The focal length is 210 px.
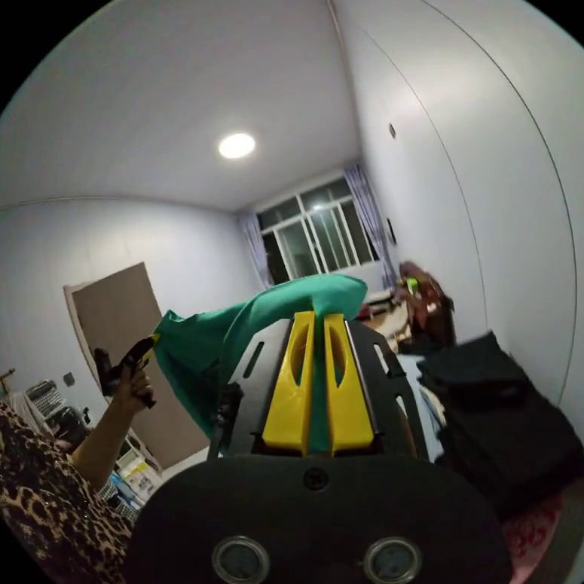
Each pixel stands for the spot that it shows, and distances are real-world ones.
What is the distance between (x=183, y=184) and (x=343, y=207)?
311.3 centimetres

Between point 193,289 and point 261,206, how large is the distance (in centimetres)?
273.2

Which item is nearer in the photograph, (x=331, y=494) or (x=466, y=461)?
(x=331, y=494)

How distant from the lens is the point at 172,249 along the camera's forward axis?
2939 mm

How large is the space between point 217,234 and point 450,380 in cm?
428.5

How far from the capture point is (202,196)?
3.481 m

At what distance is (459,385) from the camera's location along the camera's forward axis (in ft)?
1.682

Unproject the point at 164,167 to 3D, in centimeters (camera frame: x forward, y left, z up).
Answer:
(228.1, 171.4, 167.6)

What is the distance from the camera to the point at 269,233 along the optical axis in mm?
4910

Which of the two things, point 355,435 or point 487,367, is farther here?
point 487,367

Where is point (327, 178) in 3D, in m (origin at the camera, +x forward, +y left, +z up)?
(4.272, -0.714, 2.518)

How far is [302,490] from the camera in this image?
36 millimetres

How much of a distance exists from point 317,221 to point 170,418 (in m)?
4.386

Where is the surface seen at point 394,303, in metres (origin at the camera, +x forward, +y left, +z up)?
(2.813, -1.494, -0.138)

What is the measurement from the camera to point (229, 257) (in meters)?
4.167

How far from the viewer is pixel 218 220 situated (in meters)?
4.155

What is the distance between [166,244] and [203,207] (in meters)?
1.363

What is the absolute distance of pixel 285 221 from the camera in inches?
187.09

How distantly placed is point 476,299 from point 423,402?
2.182 ft

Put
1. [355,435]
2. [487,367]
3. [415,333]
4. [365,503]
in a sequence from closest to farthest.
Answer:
[365,503], [355,435], [487,367], [415,333]

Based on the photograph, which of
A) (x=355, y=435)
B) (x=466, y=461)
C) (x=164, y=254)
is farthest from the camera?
(x=164, y=254)

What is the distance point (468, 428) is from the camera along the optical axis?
0.394 meters

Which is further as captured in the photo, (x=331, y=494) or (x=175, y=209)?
(x=175, y=209)
